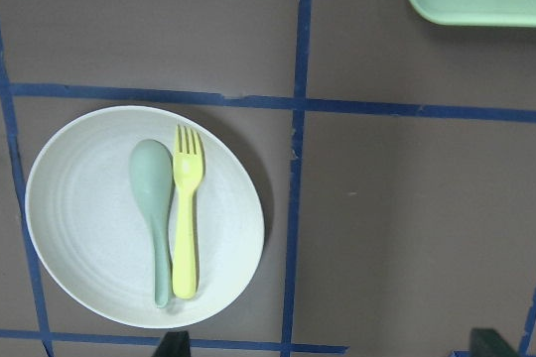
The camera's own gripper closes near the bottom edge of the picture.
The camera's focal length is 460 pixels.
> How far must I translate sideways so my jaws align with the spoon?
13.6 centimetres to the left
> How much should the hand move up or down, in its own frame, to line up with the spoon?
4.6 centimetres up
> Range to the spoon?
about 38.5 centimetres
